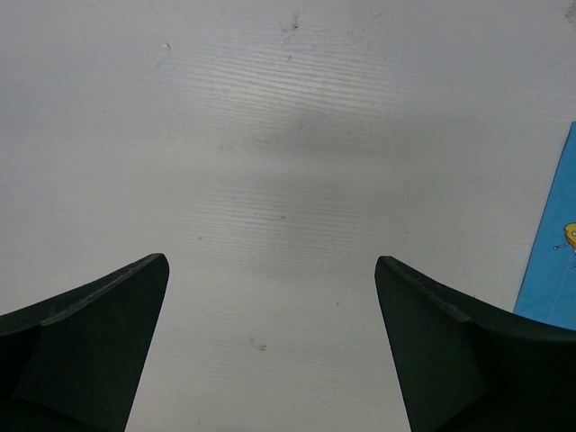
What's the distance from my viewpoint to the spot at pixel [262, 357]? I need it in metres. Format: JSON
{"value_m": 0.335}
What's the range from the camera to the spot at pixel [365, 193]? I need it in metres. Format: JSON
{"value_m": 0.282}
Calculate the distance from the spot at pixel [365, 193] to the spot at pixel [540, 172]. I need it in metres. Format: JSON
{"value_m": 0.134}
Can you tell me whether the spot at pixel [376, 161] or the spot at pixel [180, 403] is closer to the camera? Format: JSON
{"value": "spot at pixel [376, 161]"}
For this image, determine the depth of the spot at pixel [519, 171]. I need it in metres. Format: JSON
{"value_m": 0.269}
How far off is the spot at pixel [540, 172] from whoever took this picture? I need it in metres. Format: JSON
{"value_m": 0.268}
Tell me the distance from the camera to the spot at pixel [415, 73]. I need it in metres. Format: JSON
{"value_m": 0.255}
